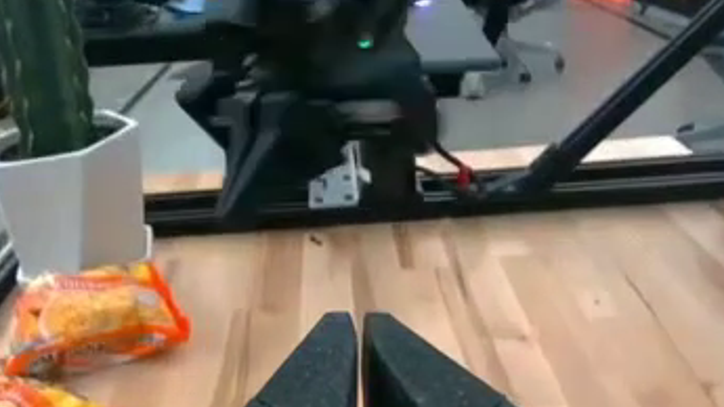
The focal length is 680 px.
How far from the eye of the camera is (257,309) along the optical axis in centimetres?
55.6

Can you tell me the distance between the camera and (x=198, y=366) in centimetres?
49.1

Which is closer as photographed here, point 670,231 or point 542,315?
point 542,315

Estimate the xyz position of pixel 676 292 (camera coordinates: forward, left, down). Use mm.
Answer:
(557, -246, 71)

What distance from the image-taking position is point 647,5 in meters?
5.441

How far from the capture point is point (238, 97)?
0.421 meters

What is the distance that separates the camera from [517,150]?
843mm

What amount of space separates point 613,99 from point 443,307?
26.9 centimetres

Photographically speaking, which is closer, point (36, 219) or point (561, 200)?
point (36, 219)

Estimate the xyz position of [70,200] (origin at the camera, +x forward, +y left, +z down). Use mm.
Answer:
(524, 234, -3)

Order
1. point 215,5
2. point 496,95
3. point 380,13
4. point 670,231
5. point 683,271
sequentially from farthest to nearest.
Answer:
point 496,95 > point 670,231 > point 683,271 > point 380,13 > point 215,5

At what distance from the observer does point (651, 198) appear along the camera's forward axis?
0.699m

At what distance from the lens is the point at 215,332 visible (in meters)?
0.527

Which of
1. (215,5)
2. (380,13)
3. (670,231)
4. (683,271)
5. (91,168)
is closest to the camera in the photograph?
(215,5)

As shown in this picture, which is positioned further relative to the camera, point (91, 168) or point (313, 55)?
point (91, 168)

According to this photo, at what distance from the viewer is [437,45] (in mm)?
1092

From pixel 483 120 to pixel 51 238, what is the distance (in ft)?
9.936

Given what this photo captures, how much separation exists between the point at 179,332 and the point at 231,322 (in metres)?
0.050

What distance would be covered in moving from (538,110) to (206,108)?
3.261 meters

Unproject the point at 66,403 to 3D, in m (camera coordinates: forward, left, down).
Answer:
(0.406, 0.186, 0.126)

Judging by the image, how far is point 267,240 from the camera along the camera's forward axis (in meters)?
0.664

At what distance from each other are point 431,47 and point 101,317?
74.5cm

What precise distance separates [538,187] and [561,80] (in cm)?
346.7
